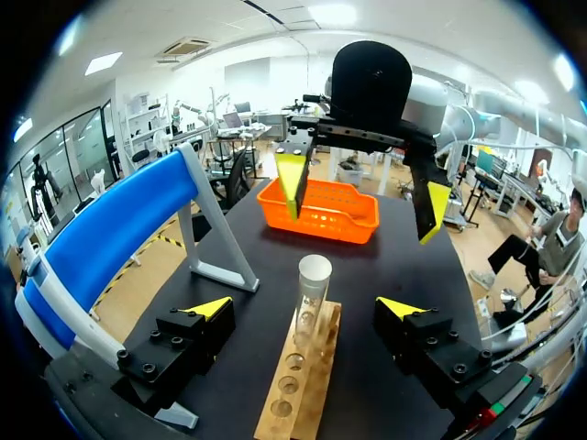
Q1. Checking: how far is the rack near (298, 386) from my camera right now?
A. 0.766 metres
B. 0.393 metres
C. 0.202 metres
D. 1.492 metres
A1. C

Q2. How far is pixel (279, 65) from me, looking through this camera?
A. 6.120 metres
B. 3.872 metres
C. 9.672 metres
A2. B

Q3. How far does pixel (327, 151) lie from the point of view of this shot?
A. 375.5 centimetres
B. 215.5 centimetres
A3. A

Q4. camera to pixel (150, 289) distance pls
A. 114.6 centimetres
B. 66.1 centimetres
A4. A

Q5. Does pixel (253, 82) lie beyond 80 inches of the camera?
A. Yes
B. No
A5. A

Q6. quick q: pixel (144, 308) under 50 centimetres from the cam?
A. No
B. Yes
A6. A

